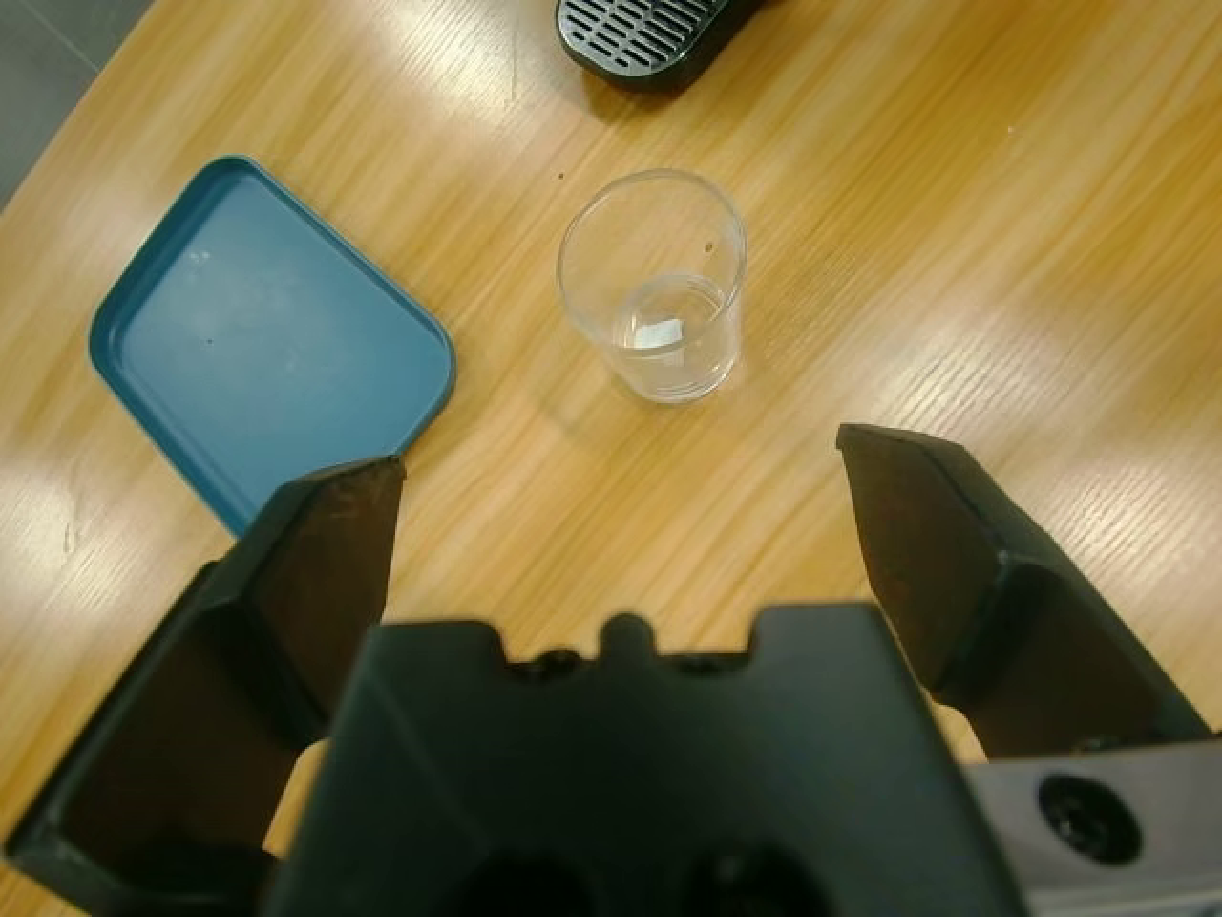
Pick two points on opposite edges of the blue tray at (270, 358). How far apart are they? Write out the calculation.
True span ≈ 17.3 cm
Opposite edges: (171, 458), (355, 251)
Apparent span = sqrt((355 - 171)^2 + (458 - 251)^2) = 277 px
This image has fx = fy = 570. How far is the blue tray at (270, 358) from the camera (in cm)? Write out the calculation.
Distance from the camera = focal length * true span / apparent span = 570 * 17.3 / 277 = 35.6 cm
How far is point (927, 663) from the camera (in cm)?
8.8
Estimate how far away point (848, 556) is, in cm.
26.7
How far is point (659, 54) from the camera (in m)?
0.28
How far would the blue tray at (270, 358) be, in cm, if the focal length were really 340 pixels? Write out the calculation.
Distance from the camera = focal length * true span / apparent span = 340 * 17.3 / 277 = 21.2 cm
